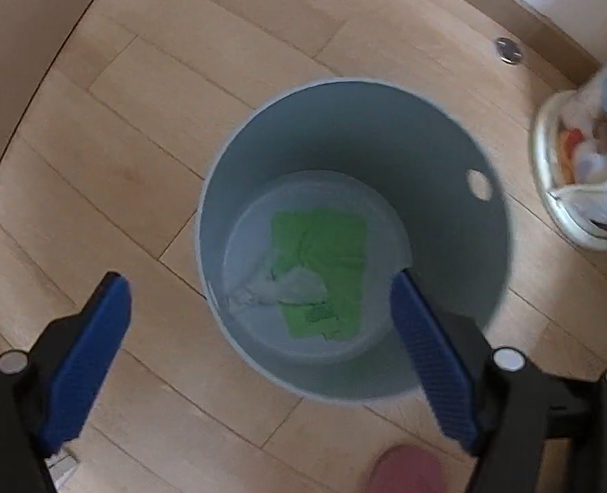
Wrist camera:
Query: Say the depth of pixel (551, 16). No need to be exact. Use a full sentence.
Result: From where the picture was taken, pixel (551, 16) is about 55 centimetres away.
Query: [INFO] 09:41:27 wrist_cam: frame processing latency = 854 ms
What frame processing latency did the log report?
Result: 854 ms
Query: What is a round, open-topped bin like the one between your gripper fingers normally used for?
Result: It is normally used for holding rubbish or storing loose items.
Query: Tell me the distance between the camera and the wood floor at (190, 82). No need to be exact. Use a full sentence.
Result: The wood floor at (190, 82) appears at a camera distance of 55 centimetres.
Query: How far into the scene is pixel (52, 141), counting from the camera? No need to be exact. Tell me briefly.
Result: Pixel (52, 141) is at a depth of 52 centimetres.
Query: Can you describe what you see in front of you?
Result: I'm looking down at a round grey-blue bin standing on a pale wood-grain floor, with a flat green piece and some clear, crumpled-looking material inside it. My two blue-padded gripper fingers are on either side of the lower part of the view. At the right edge there is part of another container with a pale rim and some mixed items in it.
